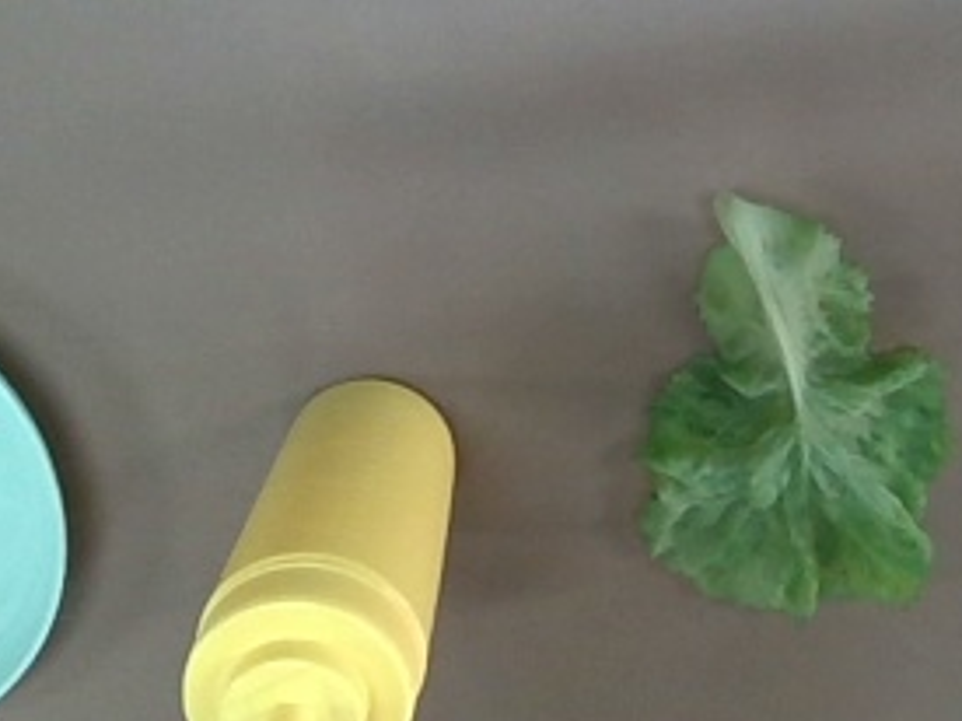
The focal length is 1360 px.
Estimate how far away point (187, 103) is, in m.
0.48
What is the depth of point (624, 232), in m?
0.49
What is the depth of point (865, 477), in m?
0.51
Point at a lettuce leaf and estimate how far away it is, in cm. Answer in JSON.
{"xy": [795, 435], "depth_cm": 49.6}
